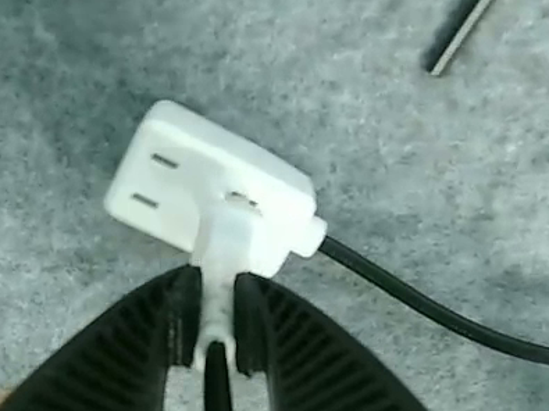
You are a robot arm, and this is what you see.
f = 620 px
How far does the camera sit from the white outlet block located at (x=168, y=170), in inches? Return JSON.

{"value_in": 6}

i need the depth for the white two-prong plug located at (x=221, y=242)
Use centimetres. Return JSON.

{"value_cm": 14}

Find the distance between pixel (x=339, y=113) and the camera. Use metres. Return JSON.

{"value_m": 0.16}

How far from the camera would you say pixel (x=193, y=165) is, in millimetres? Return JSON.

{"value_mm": 151}

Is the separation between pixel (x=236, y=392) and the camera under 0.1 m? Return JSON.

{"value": false}

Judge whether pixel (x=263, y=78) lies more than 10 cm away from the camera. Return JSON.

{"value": true}

